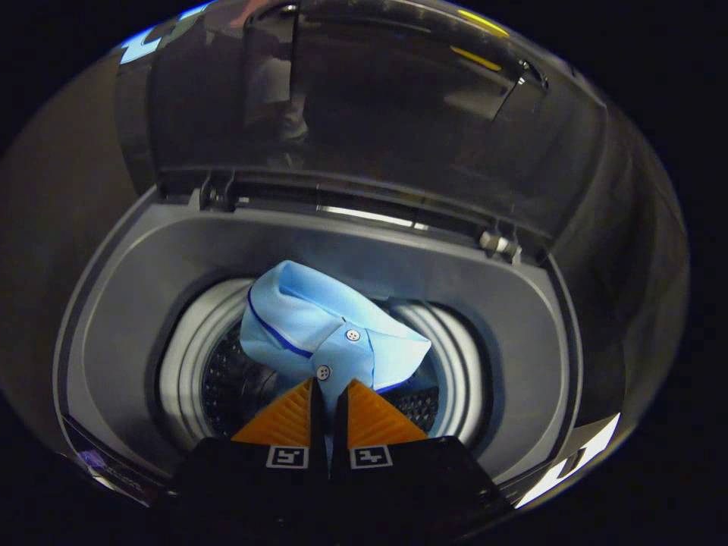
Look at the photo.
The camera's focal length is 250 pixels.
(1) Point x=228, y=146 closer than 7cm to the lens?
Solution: nope
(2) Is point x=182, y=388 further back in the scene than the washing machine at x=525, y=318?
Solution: nope
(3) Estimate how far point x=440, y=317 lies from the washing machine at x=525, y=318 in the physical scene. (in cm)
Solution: 8.0cm
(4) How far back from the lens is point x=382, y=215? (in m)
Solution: 0.174m
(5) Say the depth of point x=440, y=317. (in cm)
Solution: 21.8cm
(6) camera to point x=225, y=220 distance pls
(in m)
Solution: 0.145m
